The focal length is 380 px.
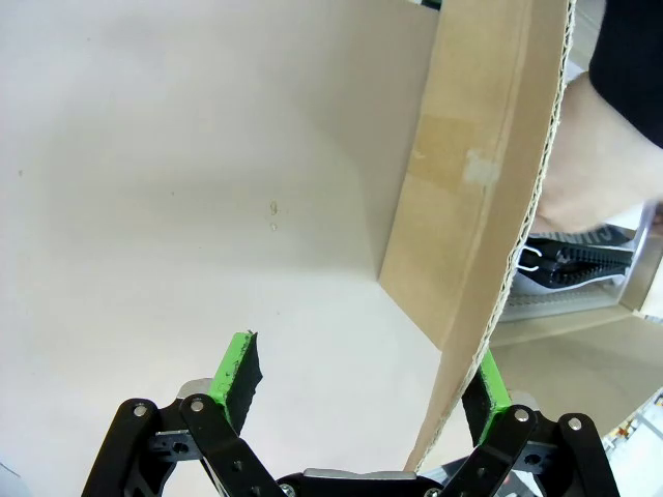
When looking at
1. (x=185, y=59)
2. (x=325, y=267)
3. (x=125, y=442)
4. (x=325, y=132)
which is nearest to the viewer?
(x=125, y=442)

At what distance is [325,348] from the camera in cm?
34.5

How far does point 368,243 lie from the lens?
12.33 inches

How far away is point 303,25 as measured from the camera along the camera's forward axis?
223mm

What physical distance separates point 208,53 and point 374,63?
0.118m

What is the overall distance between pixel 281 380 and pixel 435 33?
0.333 metres

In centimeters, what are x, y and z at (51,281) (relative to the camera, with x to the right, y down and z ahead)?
(-21.5, 2.1, 23.1)

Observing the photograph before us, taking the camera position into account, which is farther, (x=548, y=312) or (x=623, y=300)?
(x=623, y=300)

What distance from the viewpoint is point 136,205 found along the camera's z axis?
9.30 inches

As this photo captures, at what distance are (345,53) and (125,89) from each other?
153 millimetres

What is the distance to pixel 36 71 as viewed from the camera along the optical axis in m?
0.171

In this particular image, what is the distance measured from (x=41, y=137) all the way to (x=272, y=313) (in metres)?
0.228

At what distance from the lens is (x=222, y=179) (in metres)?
0.251

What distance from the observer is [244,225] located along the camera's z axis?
0.888ft

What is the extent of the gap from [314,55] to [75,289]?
0.247 meters

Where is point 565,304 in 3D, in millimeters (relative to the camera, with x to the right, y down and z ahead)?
(237, 52, 331)

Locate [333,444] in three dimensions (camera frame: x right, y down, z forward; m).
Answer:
(0.001, 0.229, 0.414)

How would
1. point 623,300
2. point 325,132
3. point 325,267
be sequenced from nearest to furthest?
point 325,132 < point 325,267 < point 623,300

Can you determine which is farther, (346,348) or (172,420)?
(346,348)

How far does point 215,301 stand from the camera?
28.7 cm

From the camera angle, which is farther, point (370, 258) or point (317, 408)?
point (317, 408)

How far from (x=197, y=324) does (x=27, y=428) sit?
0.243m

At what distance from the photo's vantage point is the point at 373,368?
37.8 centimetres
